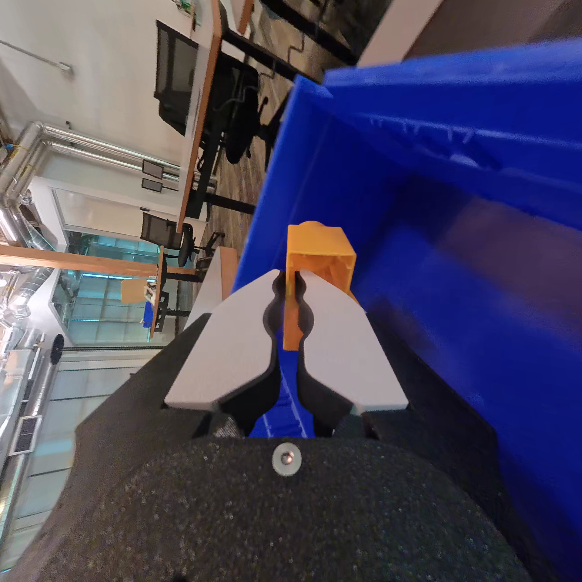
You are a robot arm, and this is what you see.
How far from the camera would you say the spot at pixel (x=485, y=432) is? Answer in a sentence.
The spot at pixel (x=485, y=432) sits about 12.6 centimetres away.
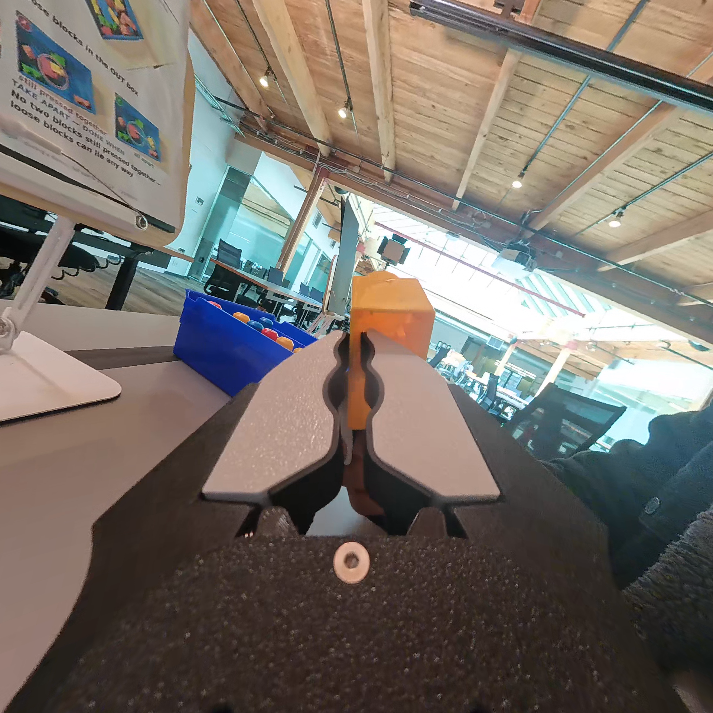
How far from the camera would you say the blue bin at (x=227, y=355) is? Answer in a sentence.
The blue bin at (x=227, y=355) sits about 41.4 centimetres away.
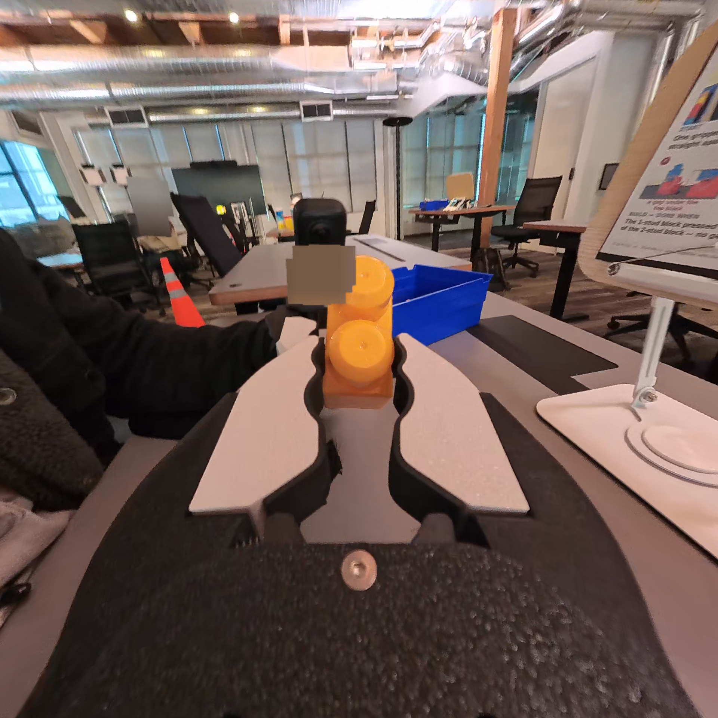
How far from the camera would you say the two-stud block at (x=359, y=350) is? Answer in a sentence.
The two-stud block at (x=359, y=350) sits about 11.5 centimetres away.
